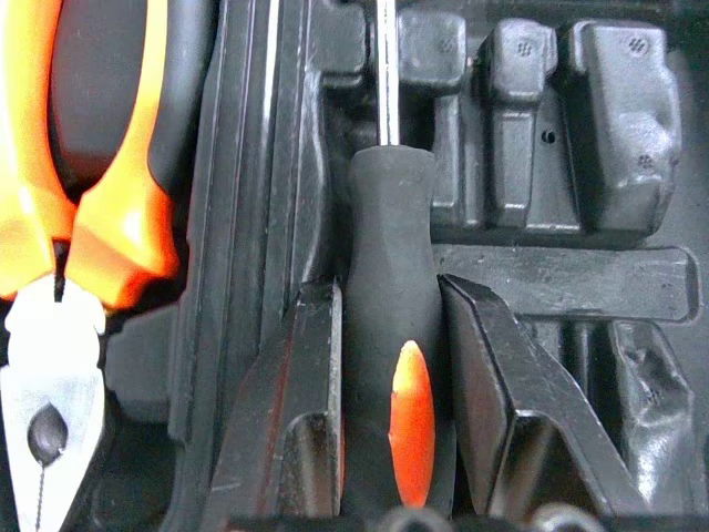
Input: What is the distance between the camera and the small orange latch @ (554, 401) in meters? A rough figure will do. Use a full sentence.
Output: I don't see the small orange latch anywhere in the frame.
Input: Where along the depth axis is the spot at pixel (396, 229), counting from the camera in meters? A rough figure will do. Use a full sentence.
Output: From the viewpoint of this photo, the spot at pixel (396, 229) is 0.08 meters away.
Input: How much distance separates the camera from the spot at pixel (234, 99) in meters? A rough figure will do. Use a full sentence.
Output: The spot at pixel (234, 99) is at a depth of 0.09 meters.
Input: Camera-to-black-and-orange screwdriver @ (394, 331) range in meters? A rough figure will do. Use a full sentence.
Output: Along the camera's viewing axis, the black-and-orange screwdriver @ (394, 331) is 0.08 meters out.
